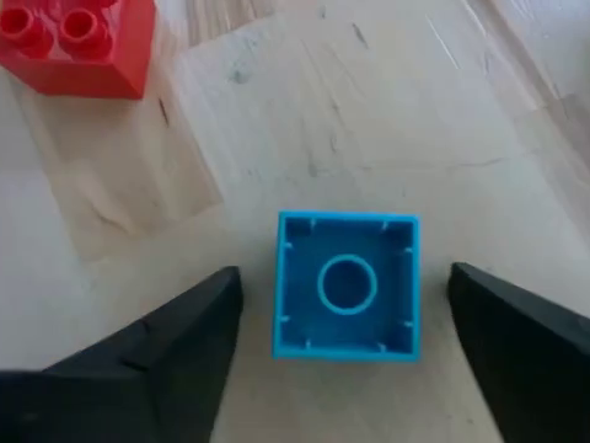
From the camera, how far is the small blue square plastic block at (x=347, y=286) (inches)?
Answer: 3.7 inches
What's the camera's distance to the surface at (x=491, y=65) (inches)?
Answer: 4.7 inches
Depth to the red block at (x=74, y=46), please. [inches]
Answer: 4.0 inches
How far is the surface at (x=509, y=112) from where the picture was taken (inches)?
Answer: 4.6 inches
Determine whether the surface at (x=326, y=363) is positioned at a distance of less than 10 inches from the camera. Reply YES or NO.
Answer: YES
Depth of the surface at (x=291, y=164) from the viewer (inches)?
Answer: 4.6 inches
